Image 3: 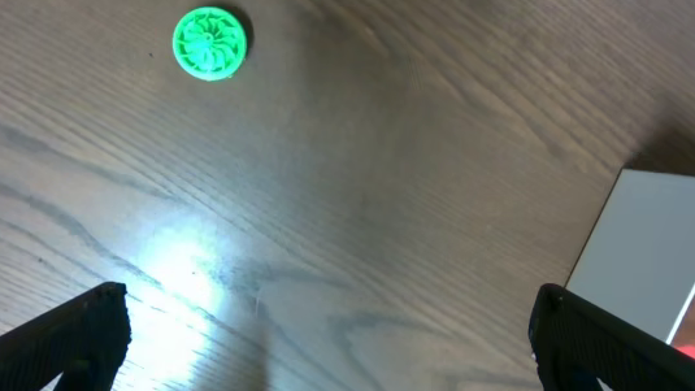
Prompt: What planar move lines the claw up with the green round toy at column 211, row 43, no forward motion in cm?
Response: 8.1 cm left and 1.3 cm up.

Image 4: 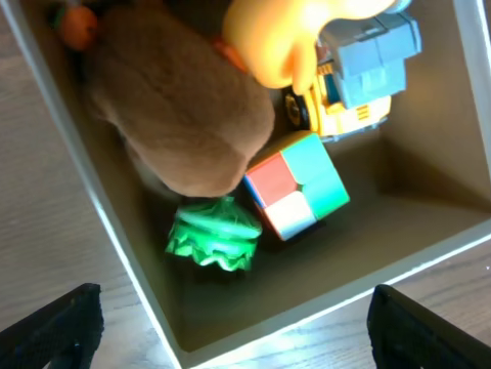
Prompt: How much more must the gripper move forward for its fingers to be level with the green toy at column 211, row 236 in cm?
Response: 9.0 cm.

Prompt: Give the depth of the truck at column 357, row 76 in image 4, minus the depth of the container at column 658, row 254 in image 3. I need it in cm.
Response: -13.5 cm.

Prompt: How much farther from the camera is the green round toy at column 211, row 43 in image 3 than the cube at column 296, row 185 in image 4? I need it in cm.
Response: 10.8 cm.

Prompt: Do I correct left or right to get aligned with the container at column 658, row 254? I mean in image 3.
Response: Right.

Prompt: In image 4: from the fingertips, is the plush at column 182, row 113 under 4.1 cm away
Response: No.

